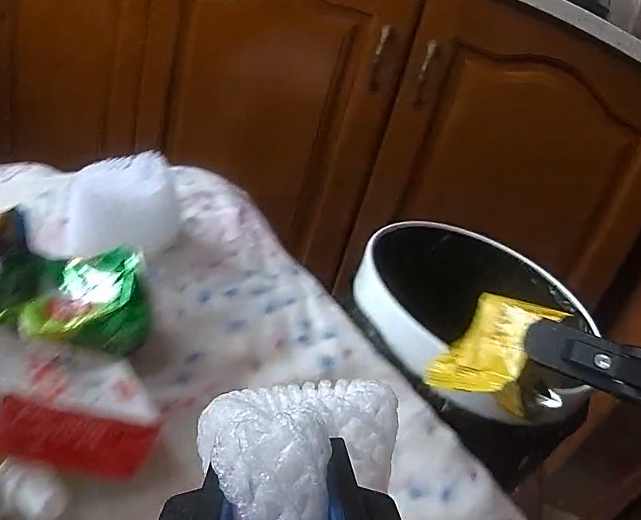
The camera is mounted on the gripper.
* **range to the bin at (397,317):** 28.5 cm
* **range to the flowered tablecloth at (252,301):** 29.4 cm
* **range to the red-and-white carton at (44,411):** 14.0 cm
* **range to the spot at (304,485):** 9.7 cm
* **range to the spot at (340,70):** 71.8 cm
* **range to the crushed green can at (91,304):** 21.0 cm
